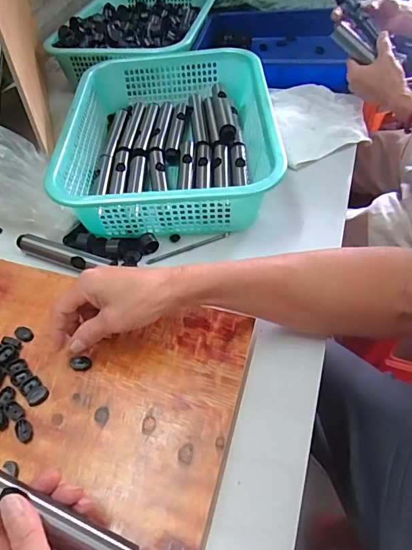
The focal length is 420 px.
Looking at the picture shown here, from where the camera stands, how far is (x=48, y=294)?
49.8cm

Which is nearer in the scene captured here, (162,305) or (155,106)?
(162,305)

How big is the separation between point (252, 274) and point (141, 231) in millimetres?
200

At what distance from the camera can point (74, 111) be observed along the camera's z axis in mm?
607

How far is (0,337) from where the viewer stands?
1.517 ft

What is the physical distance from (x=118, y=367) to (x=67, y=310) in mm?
82

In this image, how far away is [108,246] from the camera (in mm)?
538

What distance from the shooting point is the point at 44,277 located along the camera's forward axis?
516 mm

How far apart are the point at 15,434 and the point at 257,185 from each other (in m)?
0.358

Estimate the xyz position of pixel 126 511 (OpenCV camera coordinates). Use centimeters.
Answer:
(-6.8, 19.6, 36.0)

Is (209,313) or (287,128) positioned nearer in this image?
(209,313)

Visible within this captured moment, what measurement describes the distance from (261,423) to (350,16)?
2.080 feet

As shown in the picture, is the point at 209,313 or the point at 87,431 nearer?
the point at 87,431

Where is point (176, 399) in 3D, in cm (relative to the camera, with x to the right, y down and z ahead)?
(-3.1, 12.1, 41.7)

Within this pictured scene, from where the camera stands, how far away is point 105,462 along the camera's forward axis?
0.382m

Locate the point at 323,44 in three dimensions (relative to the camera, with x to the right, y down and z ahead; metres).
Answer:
(0.251, -0.505, 0.904)

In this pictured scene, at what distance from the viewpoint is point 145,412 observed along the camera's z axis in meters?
0.408

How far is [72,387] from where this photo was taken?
0.424 m

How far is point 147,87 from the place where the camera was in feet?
2.382

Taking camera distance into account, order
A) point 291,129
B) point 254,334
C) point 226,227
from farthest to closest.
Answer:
point 291,129 > point 226,227 > point 254,334

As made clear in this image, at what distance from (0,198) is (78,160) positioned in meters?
0.121

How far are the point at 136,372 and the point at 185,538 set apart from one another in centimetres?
14.9

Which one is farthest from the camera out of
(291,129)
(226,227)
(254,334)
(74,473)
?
(291,129)
